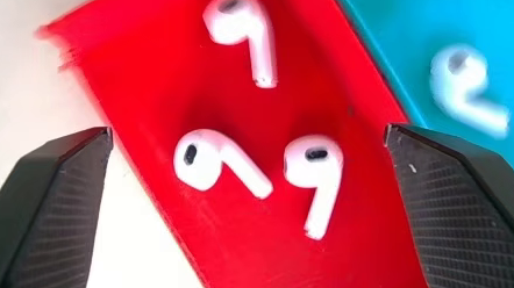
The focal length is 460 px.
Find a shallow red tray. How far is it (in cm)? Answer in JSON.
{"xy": [170, 88], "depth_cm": 16.6}
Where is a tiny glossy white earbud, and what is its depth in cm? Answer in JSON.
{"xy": [235, 16], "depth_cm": 15.4}
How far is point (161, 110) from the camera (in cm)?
16.6
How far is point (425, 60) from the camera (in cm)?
16.8
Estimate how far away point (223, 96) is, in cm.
16.7
